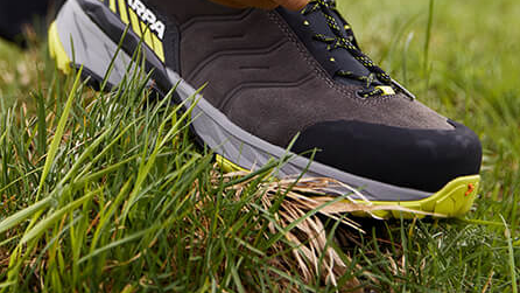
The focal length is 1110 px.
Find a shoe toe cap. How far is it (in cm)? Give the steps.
Position in the image: (394, 152)
Edges: (294, 142), (480, 159)
Apparent size = sqrt((480 - 294)^2 + (159 - 142)^2) = 187 px
True size: about 11.6 cm
Distance from the camera = focal length * true size / apparent size = 1110 * 11.6 / 187 = 68.9 cm
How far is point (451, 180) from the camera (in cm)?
68.9
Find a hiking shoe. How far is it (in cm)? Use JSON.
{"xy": [269, 88], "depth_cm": 74.1}
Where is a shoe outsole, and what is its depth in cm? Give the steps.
Position in the image: (240, 144)
Edges: (48, 35), (464, 214)
Apparent size = sqrt((464 - 48)^2 + (214 - 35)^2) = 453 px
True size: about 30.0 cm
Distance from the camera = focal length * true size / apparent size = 1110 * 30.0 / 453 = 73.5 cm
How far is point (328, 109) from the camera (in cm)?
72.0
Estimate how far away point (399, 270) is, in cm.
66.8
